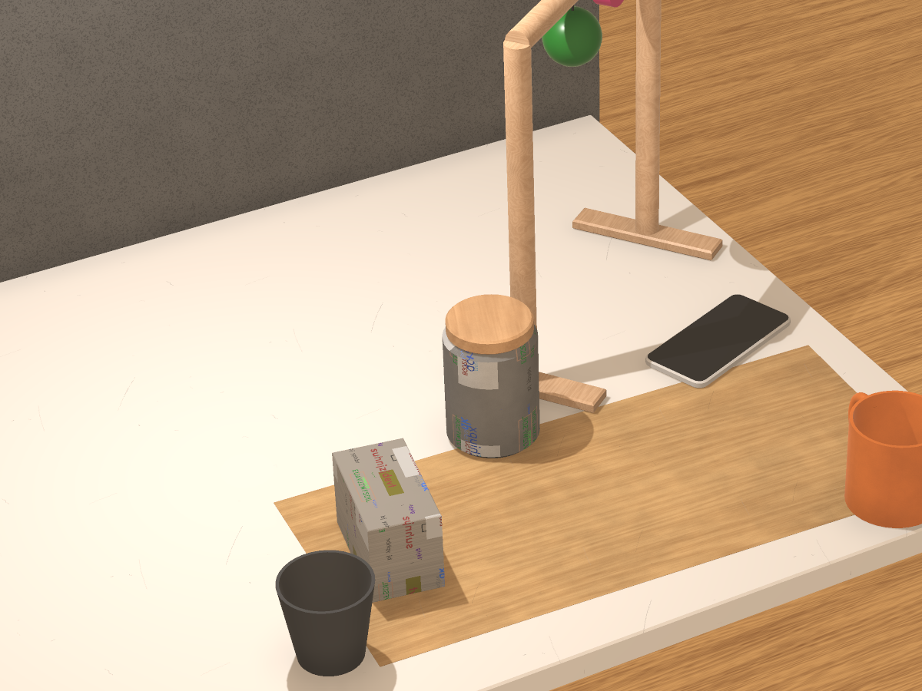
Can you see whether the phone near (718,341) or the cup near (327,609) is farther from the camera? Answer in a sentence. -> Out of the phone near (718,341) and the cup near (327,609), the one further from the camera is the phone.
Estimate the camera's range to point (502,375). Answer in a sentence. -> In camera coordinates, point (502,375) has a depth of 2.43 m.
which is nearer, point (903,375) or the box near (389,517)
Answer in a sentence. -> In this photo, of point (903,375) and the box near (389,517), the one closer to the camera is the box near (389,517).
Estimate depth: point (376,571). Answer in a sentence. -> Point (376,571) is at a depth of 2.31 m.
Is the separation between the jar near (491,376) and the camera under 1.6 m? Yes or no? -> No
